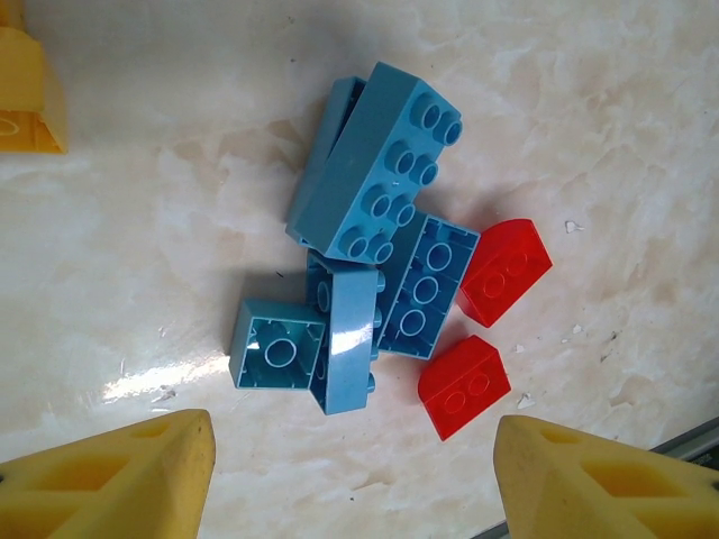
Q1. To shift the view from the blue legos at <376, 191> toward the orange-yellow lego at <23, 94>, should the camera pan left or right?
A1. Left

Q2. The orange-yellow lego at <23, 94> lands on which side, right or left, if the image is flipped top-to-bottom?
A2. Left

